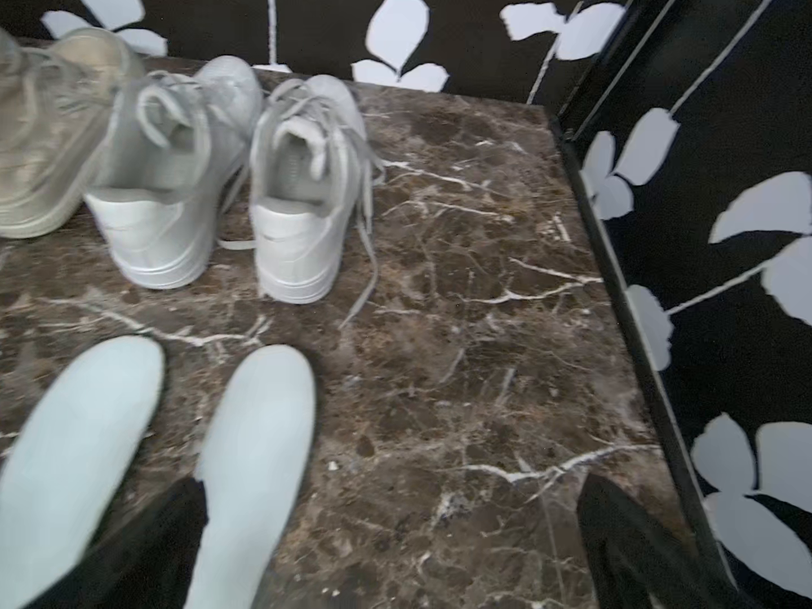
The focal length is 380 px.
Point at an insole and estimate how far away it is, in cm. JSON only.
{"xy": [63, 469], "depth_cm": 26.9}
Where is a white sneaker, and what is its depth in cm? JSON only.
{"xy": [180, 131], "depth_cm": 33.7}
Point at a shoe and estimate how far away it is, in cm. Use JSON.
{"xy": [22, 140], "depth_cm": 31.8}
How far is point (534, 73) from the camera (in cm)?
57.0
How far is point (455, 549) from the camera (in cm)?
30.1
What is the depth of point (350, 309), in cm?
38.3
